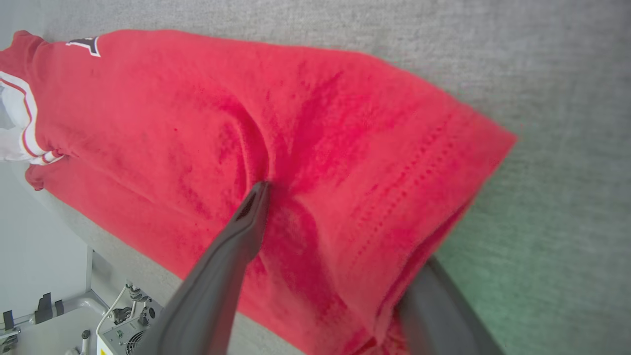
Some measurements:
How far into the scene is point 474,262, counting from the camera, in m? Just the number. 0.077
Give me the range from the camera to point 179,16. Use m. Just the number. 0.125
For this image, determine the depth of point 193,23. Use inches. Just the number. 4.7
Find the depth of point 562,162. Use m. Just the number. 0.061
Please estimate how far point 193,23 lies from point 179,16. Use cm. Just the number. 1.3
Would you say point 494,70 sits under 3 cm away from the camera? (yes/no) no
